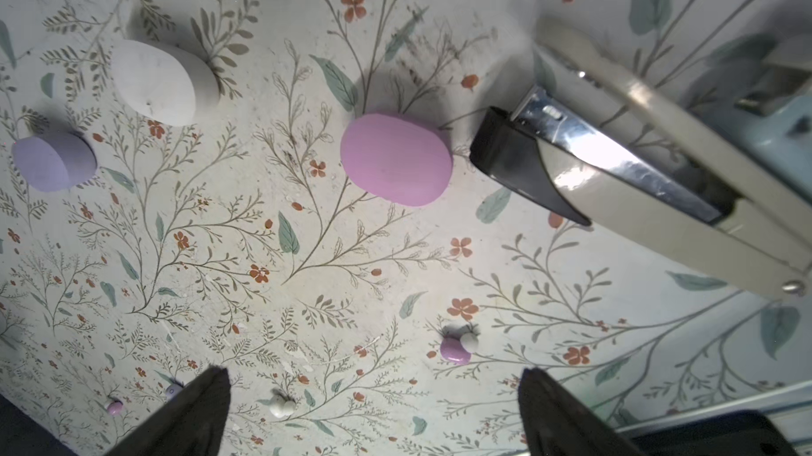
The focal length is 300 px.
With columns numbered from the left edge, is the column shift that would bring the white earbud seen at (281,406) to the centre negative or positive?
positive

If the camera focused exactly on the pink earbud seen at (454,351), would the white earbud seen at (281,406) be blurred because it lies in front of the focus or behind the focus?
behind the focus

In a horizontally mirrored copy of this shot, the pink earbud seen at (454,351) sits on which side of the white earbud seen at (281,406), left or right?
left

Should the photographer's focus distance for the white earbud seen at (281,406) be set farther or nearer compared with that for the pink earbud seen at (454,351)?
farther

